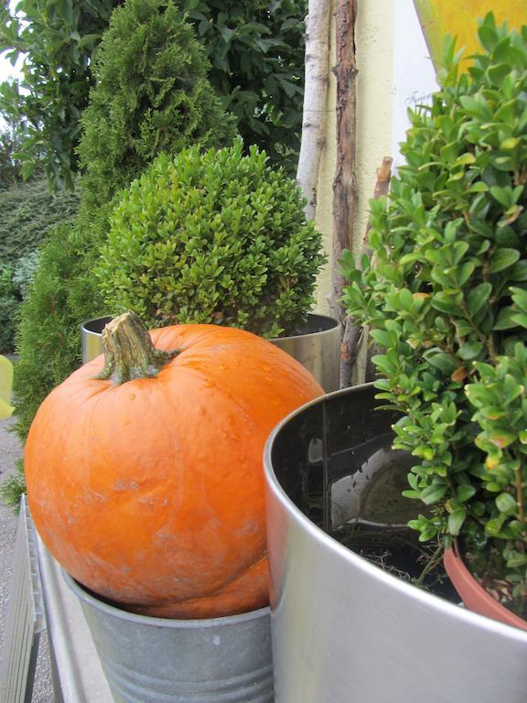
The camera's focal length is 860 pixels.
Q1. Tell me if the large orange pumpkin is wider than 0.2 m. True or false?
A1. True.

